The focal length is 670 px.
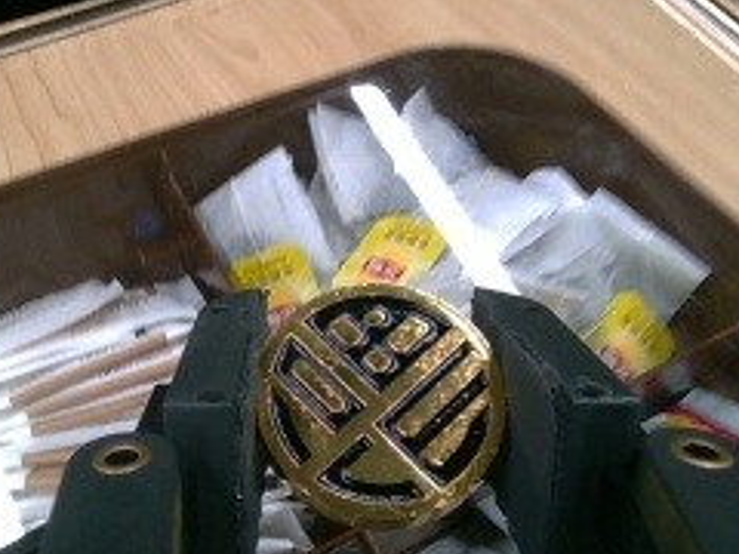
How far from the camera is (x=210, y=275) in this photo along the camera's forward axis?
19.6 centimetres

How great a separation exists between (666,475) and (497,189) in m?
0.147

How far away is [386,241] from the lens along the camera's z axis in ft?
0.657

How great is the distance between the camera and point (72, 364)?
0.568 feet

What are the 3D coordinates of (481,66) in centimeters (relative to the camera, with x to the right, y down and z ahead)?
(3.7, -7.1, 23.1)

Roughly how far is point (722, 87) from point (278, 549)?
0.989 ft

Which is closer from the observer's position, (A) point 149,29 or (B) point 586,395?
(B) point 586,395

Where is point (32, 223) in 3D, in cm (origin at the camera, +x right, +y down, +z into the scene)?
(-9.9, -1.6, 18.9)

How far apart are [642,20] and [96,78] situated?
276 mm

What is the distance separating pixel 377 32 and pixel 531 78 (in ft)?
0.455

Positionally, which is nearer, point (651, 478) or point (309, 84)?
point (651, 478)

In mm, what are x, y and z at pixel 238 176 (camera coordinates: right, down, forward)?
(-42, -32, 214)

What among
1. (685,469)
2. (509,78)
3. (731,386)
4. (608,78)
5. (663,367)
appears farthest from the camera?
(608,78)

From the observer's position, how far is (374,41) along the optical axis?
0.337 m

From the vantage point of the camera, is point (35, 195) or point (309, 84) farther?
point (309, 84)

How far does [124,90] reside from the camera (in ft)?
0.998

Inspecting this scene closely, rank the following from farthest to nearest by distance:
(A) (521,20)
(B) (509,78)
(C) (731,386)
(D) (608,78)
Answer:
(A) (521,20), (D) (608,78), (B) (509,78), (C) (731,386)

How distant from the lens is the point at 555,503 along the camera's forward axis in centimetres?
7.1

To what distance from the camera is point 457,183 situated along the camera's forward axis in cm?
21.6

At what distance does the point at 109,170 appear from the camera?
0.632ft

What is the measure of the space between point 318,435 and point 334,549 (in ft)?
0.252

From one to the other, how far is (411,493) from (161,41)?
31.4 cm

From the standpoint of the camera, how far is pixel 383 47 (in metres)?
0.334
